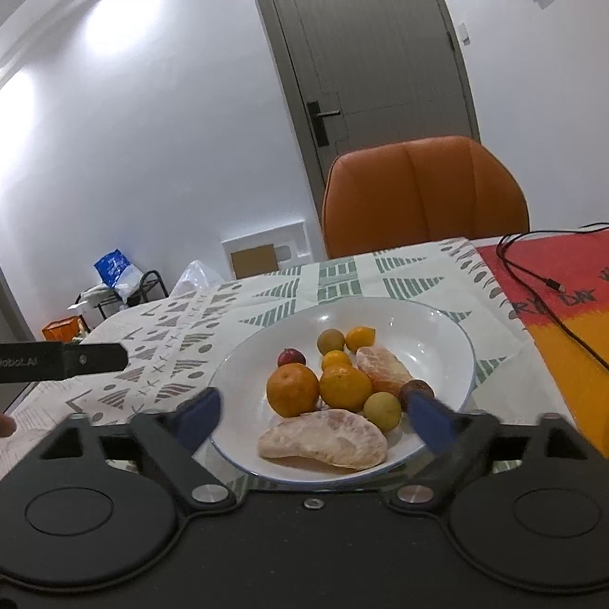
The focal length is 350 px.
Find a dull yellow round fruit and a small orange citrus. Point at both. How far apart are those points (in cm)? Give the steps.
Dull yellow round fruit: pixel (382, 409), depth ≈ 22.4 cm
Small orange citrus: pixel (292, 385), depth ≈ 25.1 cm
Difference across the image ≈ 6.3 cm
Depth difference = 25.1 - 22.4 = 2.7 cm
Total distance = sqrt(difference across the image^2 + depth difference^2) = sqrt(6.3^2 + 2.7^2) = 6.9 cm
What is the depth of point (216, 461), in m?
0.24
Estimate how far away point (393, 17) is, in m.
1.21
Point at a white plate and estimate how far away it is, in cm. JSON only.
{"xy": [424, 339], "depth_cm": 28.2}
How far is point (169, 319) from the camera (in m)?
0.53
